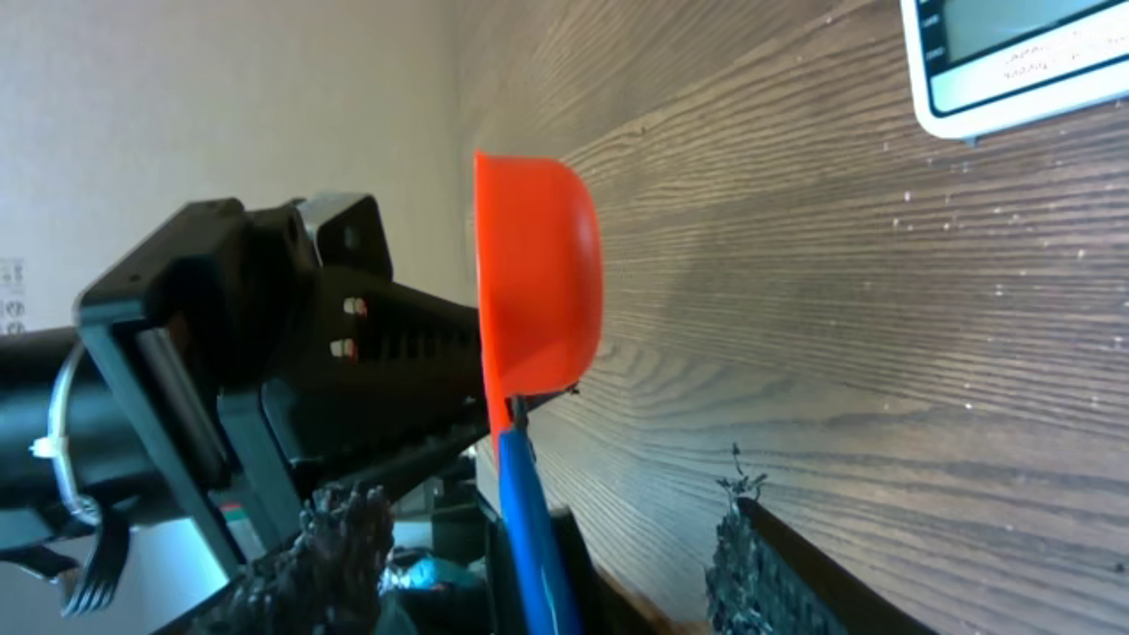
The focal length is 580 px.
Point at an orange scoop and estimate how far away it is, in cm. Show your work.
Pixel: (535, 212)
Edge pixels: (535, 159), (544, 391)
Apparent size = √((544 - 535)² + (391 - 159)²) = 232 px
Physical size ≈ 5.7 cm
Distance from the camera = focal length · physical size / apparent size = 580 · 5.7 / 232 = 14.2 cm
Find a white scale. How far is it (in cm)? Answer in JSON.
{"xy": [1016, 60], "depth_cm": 16.8}
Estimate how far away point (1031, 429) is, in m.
0.18
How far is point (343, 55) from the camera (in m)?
0.76
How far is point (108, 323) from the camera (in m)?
0.11
